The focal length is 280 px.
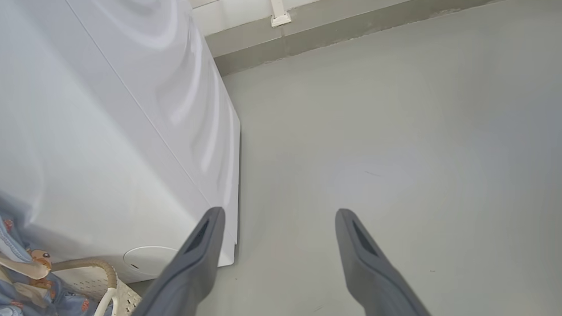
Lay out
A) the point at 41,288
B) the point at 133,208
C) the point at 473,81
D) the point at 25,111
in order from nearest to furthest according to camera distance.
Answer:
the point at 25,111, the point at 133,208, the point at 41,288, the point at 473,81

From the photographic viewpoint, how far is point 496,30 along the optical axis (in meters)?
0.704

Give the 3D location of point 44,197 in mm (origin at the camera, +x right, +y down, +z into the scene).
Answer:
(-266, 44, 299)

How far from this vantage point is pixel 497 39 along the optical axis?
0.681 m

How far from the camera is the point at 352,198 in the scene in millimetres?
485

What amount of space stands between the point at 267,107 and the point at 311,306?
0.506 m

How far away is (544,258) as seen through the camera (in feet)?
1.115

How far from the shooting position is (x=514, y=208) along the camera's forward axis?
393 mm

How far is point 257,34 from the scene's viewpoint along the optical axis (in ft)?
3.040

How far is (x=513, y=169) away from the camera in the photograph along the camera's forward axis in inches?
17.14

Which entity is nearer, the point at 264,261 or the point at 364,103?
the point at 264,261

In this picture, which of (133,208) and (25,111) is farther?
(133,208)

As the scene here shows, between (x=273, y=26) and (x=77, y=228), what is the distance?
814 millimetres

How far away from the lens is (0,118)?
0.795 ft

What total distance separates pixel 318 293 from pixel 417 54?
2.083 feet

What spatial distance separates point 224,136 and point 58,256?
0.333 m

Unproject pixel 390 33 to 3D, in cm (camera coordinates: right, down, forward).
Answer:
(31.9, -36.2, 84.0)

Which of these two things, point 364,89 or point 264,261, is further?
point 364,89

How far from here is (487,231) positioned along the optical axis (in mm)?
384

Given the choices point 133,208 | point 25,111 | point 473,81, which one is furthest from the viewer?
point 473,81

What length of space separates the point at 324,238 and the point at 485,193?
249 mm

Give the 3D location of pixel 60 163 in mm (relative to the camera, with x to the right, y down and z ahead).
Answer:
(-218, 5, 266)

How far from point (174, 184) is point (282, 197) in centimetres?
25.0
